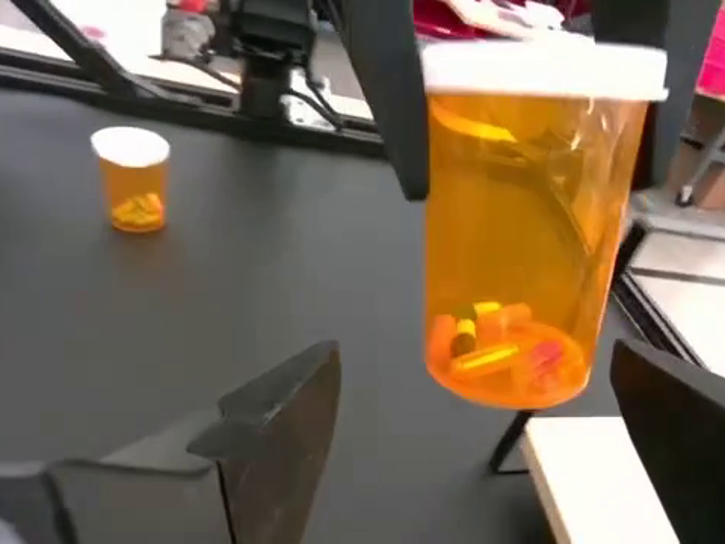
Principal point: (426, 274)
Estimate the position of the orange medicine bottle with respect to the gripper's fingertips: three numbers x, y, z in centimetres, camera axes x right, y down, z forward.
(0.7, -2.7, -2.4)
